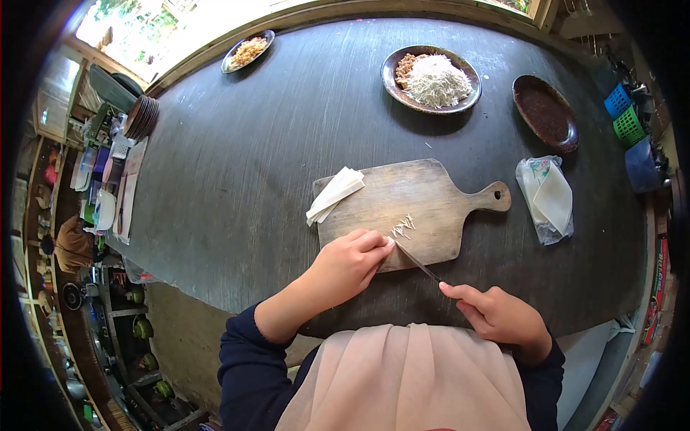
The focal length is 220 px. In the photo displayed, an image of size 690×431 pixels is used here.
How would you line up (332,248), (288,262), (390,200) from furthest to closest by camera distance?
(288,262) → (390,200) → (332,248)

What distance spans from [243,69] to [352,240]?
0.593 metres

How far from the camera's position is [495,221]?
0.301 meters

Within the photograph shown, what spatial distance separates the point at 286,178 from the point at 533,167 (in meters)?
0.439

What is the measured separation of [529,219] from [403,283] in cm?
25.2

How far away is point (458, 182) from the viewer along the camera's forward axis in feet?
1.057

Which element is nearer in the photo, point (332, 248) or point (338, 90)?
point (332, 248)

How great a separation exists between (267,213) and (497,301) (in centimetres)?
38.6

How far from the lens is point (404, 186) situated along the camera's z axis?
0.324 metres

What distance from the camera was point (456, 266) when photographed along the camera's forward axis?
31.0 centimetres

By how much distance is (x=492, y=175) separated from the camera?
30.9 cm

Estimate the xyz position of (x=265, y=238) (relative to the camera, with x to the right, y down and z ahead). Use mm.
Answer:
(-149, 26, 379)

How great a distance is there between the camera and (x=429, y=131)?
339 millimetres

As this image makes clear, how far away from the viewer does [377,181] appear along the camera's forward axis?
1.088 feet

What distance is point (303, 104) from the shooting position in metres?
0.399

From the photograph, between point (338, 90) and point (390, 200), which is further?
point (338, 90)

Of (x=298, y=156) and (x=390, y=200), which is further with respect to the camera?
(x=298, y=156)

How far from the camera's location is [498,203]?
289mm

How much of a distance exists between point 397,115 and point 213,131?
17.55 inches

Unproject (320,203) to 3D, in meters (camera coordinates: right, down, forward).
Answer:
(-0.043, -0.031, 0.341)

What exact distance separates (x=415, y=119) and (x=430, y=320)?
1.111 feet

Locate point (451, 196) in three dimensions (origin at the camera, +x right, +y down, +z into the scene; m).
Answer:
(0.157, -0.042, 0.308)

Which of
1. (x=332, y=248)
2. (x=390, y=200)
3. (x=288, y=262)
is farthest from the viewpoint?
(x=288, y=262)
